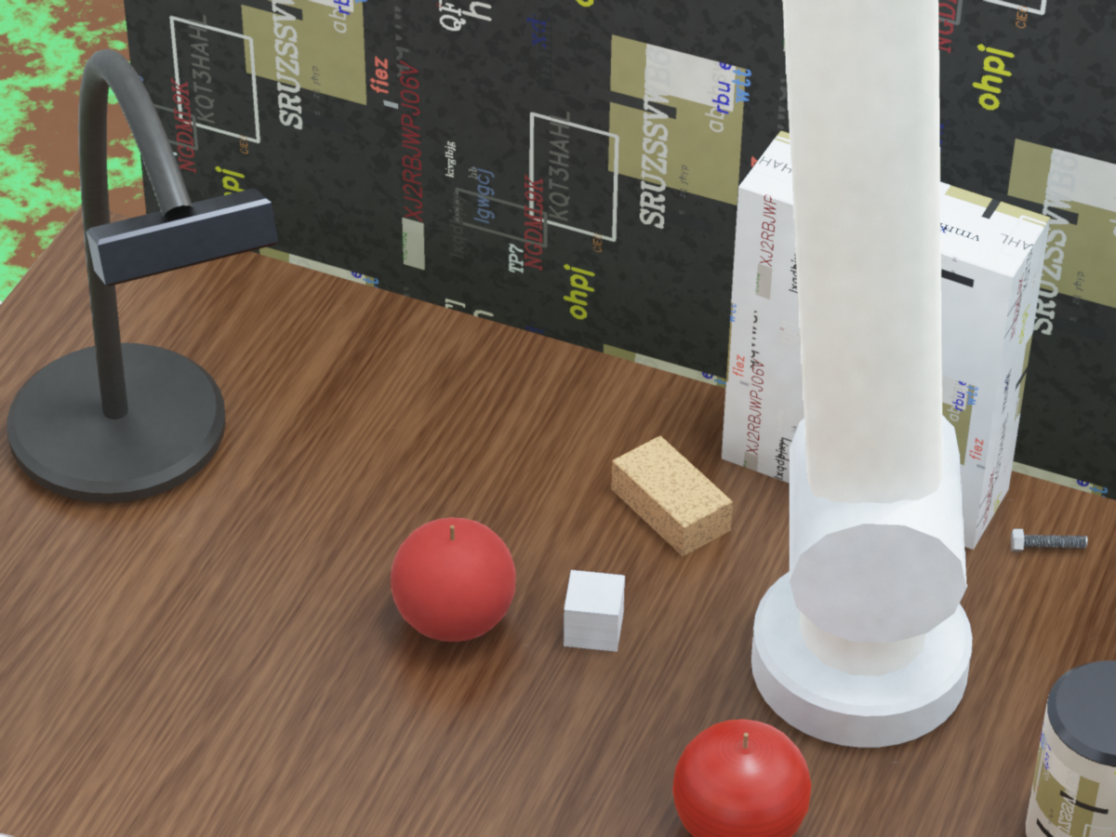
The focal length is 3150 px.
How far is the point at (44,728) from the bolt at (1044,540)? In feet, please. Answer: About 2.0 feet, straight-line.
How far is the point at (338,28) from the point at (128,195)? In feet, please. Answer: About 4.4 feet, straight-line.
How far is the cube at (593,610) from the box at (671,496)? In feet, please. Answer: About 0.4 feet, straight-line.
How far is the point at (303,139) from the point at (798,250)? In feet, please. Answer: About 2.0 feet, straight-line.
How far is the point at (22,261) from the point at (136,261)? In feet, please. Answer: About 5.7 feet, straight-line.
